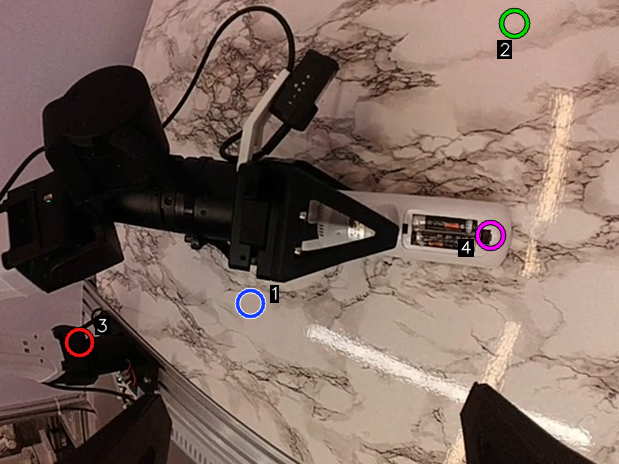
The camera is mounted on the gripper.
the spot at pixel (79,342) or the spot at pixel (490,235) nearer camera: the spot at pixel (490,235)
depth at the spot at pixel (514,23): 9.1 inches
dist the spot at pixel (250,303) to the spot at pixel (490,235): 9.8 inches
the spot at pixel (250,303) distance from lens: 15.2 inches
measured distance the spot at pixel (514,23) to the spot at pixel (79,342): 25.3 inches
